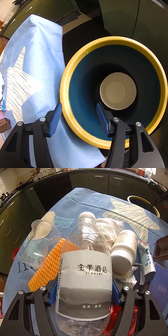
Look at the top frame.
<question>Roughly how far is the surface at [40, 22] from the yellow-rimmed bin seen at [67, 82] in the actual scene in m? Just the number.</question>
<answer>0.248</answer>
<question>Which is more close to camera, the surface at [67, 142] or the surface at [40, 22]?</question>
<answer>surface at [67, 142]</answer>
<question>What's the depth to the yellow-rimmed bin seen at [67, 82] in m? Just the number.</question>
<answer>0.164</answer>
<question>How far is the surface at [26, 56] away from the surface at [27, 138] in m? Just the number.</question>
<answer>0.185</answer>
